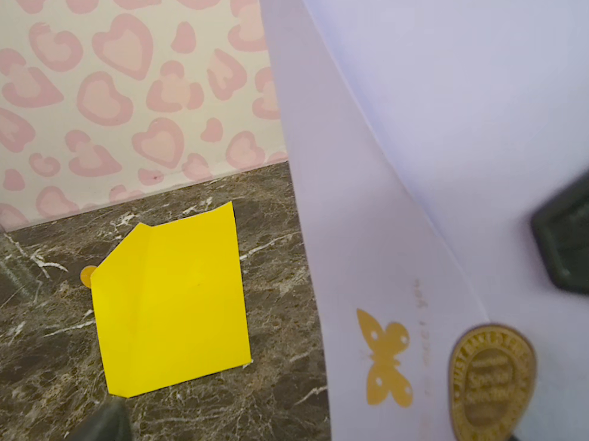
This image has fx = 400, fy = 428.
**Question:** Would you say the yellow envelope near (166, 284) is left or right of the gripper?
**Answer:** left

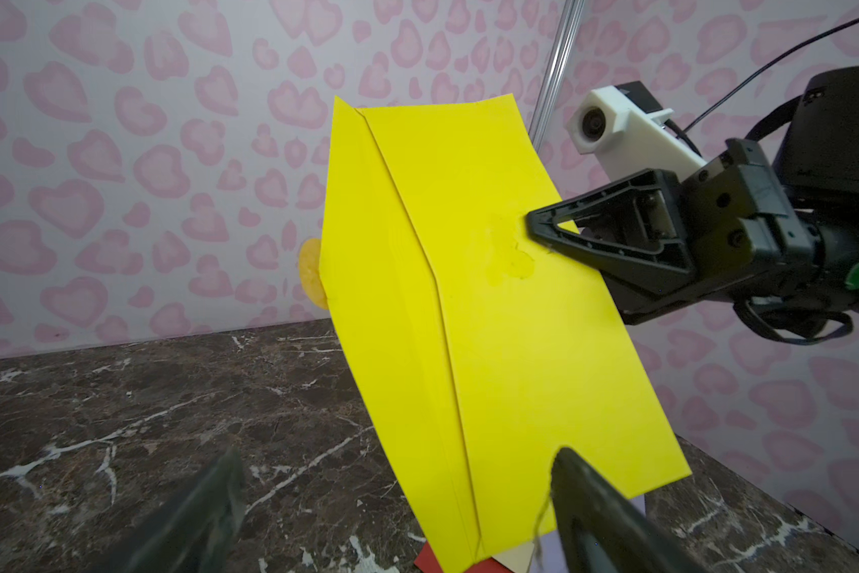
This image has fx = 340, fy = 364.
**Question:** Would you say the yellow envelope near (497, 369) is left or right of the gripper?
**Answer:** right

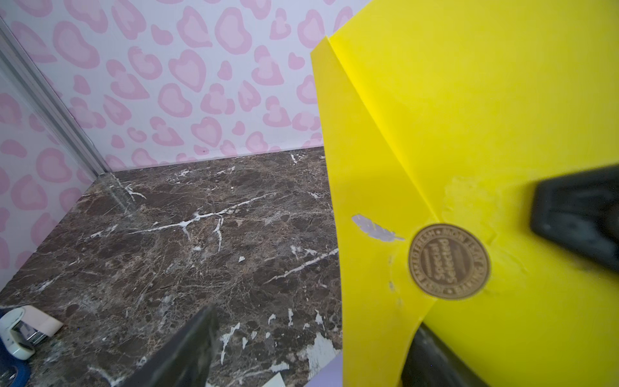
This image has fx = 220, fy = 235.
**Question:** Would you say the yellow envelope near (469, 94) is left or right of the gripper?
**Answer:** right

